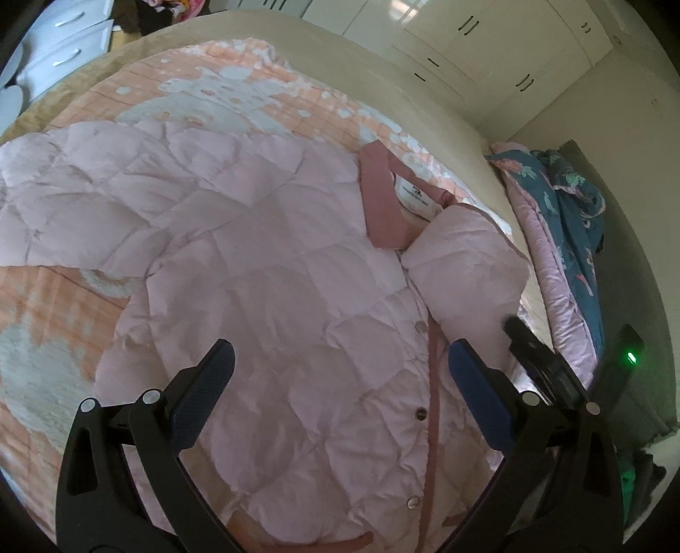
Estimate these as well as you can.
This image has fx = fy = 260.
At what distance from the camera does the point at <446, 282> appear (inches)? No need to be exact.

I'd estimate 12 inches.

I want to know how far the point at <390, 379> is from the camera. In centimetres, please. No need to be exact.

Around 26 centimetres.

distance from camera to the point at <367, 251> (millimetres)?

I'd say 302 millimetres.

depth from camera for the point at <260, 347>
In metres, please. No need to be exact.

Maybe 0.20 metres.

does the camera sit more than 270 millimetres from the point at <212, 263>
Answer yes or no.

No.

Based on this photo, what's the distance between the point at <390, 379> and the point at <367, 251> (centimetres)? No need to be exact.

15 centimetres

